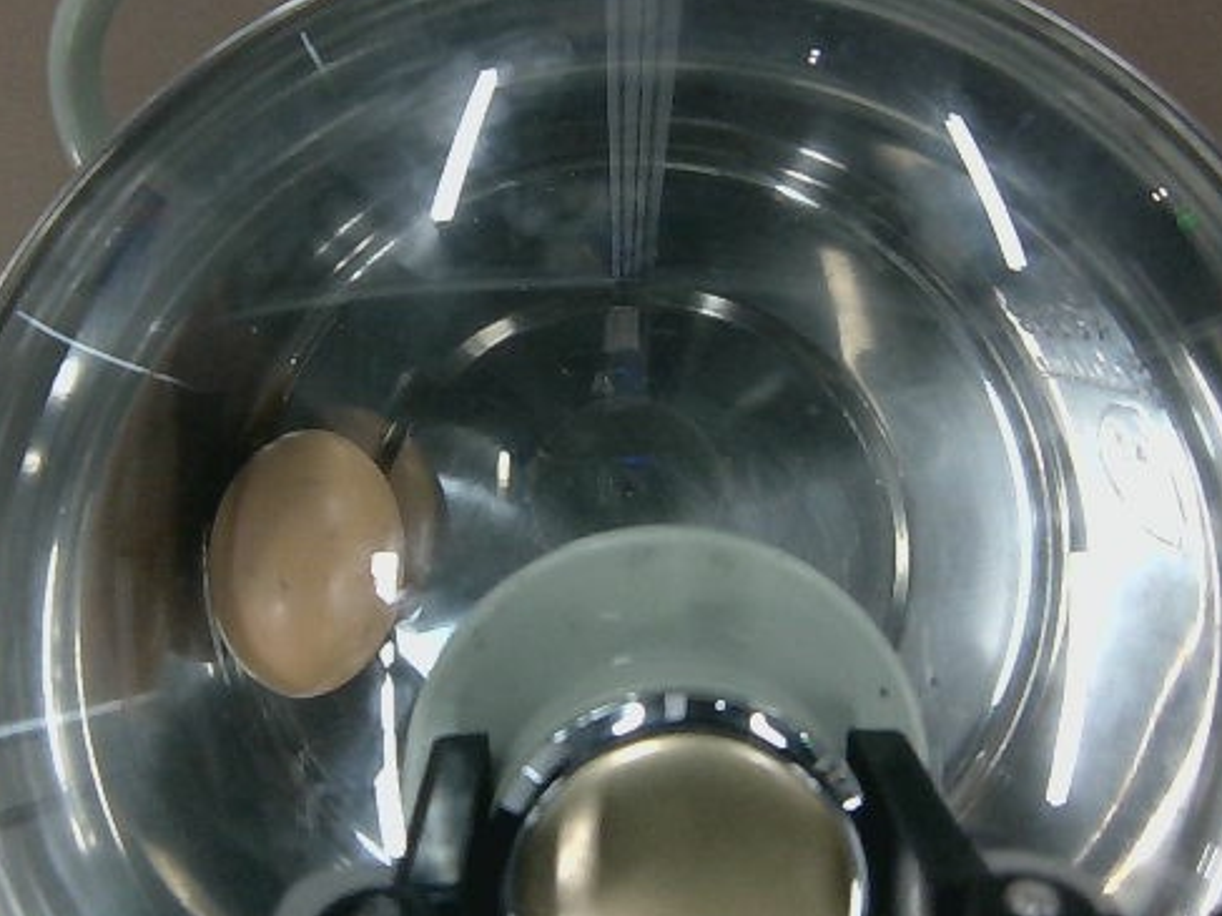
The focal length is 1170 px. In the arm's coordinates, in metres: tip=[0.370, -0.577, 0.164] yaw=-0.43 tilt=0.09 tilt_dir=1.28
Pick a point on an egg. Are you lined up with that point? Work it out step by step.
Egg: at (304, 550)
Spot straight below the gripper: (665, 796)
Gap right in the image ≈ -0.072 m
Gap up in the image ≈ 0.021 m
Image right, in the arm's axes = (cos(yaw), sin(yaw)) = (cos(-0.43), sin(-0.43)) = (0.909, -0.417)
Image up, in the arm's axes = (-sin(yaw), cos(yaw)) = (0.417, 0.909)
Move = gap right × image right + gap up × image up = -0.072 × (0.909, -0.417) + 0.021 × (0.417, 0.909) = (-0.057, 0.049) m
Goal = tip + move = (0.370, -0.577) + (-0.057, 0.049) = (0.313, -0.528) m
Length of the move = √((-0.057)² + 0.049²) = 0.075 m
Lined up (within 0.02 m)? 0.075 ≥ 0.02, so no
